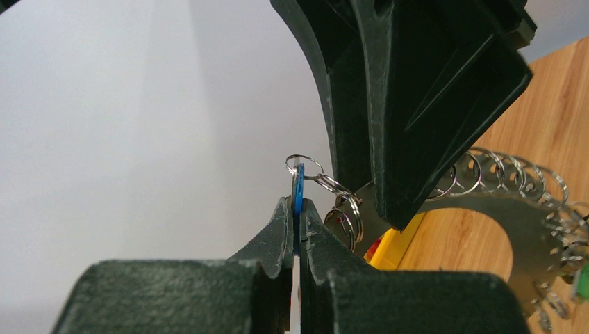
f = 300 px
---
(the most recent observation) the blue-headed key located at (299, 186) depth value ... 0.13 metres
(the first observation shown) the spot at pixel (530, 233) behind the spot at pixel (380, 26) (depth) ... 0.05 metres
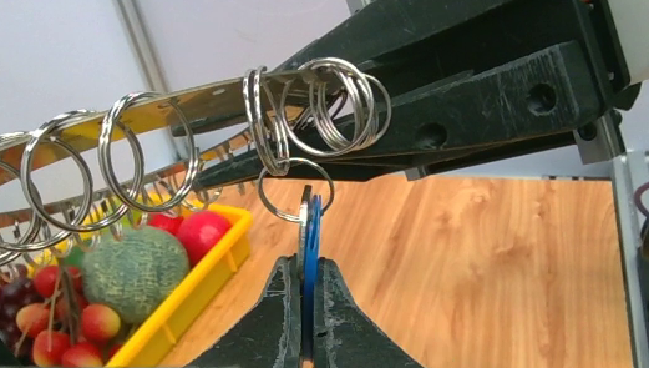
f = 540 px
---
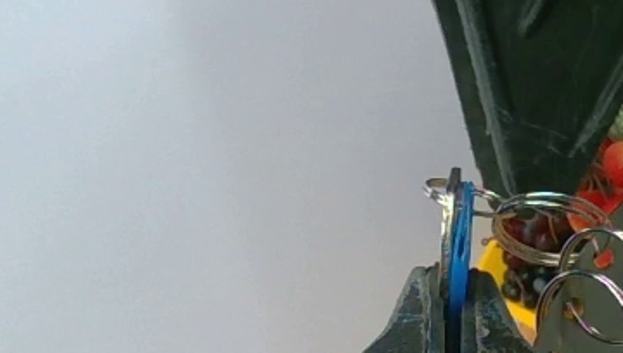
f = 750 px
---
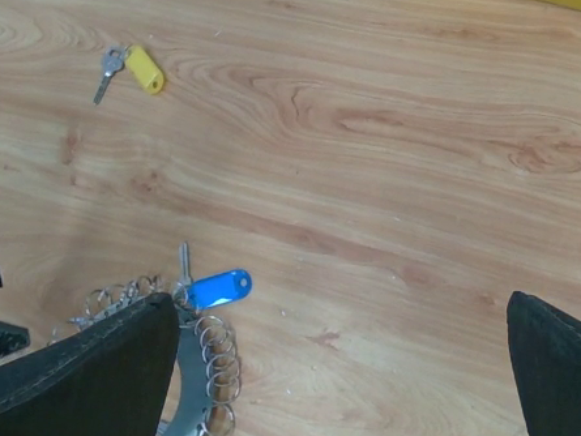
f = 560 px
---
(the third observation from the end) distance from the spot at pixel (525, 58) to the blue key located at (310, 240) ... 0.07 metres
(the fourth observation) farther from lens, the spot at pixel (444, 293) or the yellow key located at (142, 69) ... The yellow key located at (142, 69)
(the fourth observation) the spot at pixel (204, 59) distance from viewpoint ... 0.47 metres
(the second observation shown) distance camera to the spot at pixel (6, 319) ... 0.56 metres
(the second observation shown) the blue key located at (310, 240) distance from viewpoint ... 0.13 metres
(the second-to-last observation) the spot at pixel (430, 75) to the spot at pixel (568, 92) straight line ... 0.63 metres
